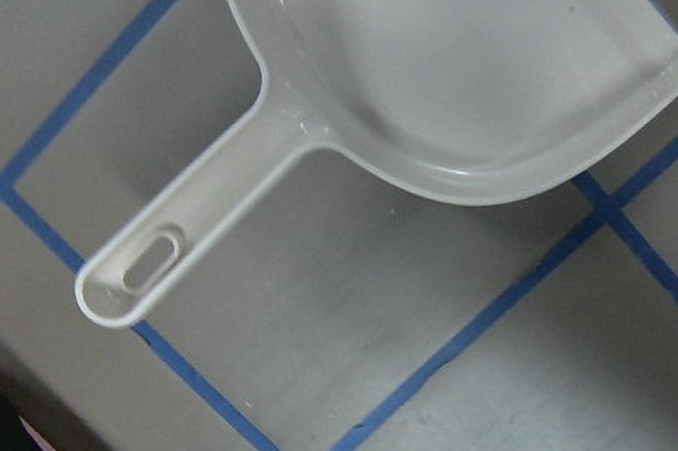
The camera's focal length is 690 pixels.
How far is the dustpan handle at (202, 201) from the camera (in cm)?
30.1
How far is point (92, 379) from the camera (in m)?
0.400
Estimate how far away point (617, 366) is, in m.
0.391
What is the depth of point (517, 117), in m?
0.362
